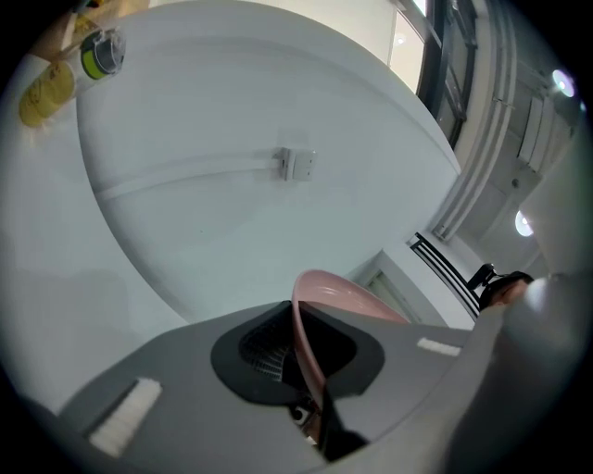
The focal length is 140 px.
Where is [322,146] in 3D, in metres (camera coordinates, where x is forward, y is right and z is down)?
(0.375, 0.087, -0.263)

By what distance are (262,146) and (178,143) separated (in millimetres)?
193

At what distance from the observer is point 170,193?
0.267m

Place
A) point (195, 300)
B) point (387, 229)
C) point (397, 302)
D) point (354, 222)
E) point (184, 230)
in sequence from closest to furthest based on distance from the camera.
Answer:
point (184, 230)
point (195, 300)
point (354, 222)
point (387, 229)
point (397, 302)

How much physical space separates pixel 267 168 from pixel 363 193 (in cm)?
47.1

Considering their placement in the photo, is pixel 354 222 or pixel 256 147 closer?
pixel 256 147

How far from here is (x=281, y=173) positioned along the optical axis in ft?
1.230

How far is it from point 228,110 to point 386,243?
1581mm

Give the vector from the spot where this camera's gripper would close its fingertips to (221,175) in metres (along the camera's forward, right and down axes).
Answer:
(0.197, -0.185, -0.198)

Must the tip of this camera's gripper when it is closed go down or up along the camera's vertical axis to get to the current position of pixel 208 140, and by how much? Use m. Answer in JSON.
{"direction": "up", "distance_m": 0.257}

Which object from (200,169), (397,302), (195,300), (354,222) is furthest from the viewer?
(397,302)

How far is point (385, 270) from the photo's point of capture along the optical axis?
1.299 m

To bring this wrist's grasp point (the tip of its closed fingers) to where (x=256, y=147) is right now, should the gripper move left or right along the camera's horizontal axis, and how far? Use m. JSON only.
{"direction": "left", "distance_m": 0.100}

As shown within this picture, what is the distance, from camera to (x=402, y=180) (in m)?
0.699

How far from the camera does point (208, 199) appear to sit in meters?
0.328

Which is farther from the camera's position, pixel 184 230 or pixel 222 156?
pixel 184 230

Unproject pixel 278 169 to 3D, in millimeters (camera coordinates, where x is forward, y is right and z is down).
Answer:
(369, -44, -179)

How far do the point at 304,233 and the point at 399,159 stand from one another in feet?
2.069

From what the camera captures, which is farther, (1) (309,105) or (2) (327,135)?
(2) (327,135)

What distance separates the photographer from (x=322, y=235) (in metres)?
0.663

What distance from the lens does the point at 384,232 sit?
3.491 ft

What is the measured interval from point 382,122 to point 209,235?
0.720 m

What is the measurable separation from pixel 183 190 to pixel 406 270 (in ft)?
5.483

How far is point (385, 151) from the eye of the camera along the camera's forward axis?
0.491 m

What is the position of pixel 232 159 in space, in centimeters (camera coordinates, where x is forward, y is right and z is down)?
(29.4, -14.7, -17.7)

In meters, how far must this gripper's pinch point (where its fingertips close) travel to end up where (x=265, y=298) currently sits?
0.807

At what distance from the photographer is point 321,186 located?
0.474 meters
